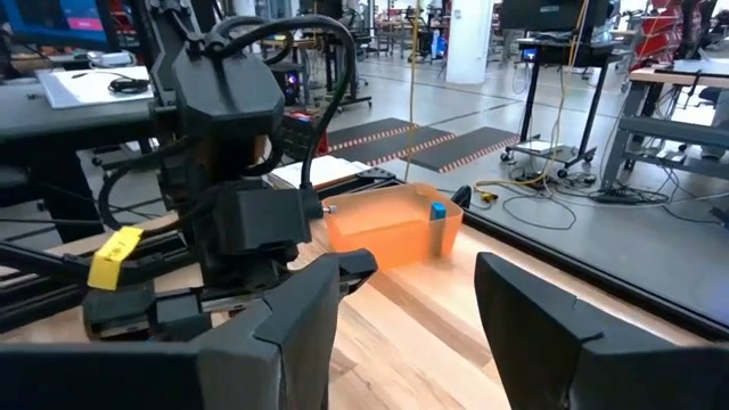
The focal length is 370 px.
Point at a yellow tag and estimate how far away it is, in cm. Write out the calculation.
Location: (120, 245)
Edge pixels: (97, 287), (127, 227)
Span in pixels = √((127 − 97)² + (287 − 227)²) = 67 px
Actual span ≈ 3.5 cm
Depth = focal length × actual span / span in pixels = 370 × 3.5 / 67 = 19.3 cm
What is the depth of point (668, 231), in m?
2.208
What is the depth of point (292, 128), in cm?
316.0
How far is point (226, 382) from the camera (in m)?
0.044
